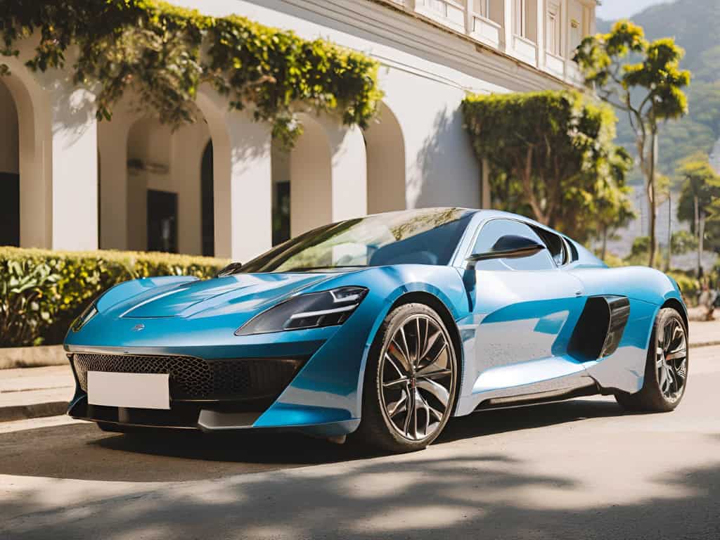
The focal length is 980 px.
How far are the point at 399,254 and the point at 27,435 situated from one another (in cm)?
244

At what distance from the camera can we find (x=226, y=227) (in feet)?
48.8

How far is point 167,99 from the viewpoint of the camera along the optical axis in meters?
13.6

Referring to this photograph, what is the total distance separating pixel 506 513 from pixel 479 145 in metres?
17.7

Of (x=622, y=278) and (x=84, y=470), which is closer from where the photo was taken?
(x=84, y=470)

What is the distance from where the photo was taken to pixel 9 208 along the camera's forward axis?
1528 cm

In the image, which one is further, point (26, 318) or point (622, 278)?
point (26, 318)

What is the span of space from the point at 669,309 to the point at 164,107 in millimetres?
8815

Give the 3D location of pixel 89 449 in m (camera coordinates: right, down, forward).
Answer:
(-1.38, 0.91, 5.00)

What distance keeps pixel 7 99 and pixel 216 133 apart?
3.74m

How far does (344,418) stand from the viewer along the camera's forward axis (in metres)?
4.34

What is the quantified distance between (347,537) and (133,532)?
28.0 inches

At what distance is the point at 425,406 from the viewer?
4.76 m

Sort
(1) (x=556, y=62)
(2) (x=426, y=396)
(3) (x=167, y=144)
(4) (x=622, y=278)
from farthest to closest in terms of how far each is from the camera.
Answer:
(1) (x=556, y=62) > (3) (x=167, y=144) > (4) (x=622, y=278) > (2) (x=426, y=396)

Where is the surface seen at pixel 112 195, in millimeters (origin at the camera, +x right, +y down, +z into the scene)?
(-4272, -1291, 16922)

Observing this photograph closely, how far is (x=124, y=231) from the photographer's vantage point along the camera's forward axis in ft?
56.1

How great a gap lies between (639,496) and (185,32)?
1103 centimetres

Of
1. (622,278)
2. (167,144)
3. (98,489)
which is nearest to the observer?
(98,489)

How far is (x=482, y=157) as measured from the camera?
21016 millimetres

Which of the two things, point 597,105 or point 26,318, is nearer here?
point 26,318

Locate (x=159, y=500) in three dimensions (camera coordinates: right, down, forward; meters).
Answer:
(-0.76, 0.87, 3.71)

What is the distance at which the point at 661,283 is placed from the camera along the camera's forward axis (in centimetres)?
666

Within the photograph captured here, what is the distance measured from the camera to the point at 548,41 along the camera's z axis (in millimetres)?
27328
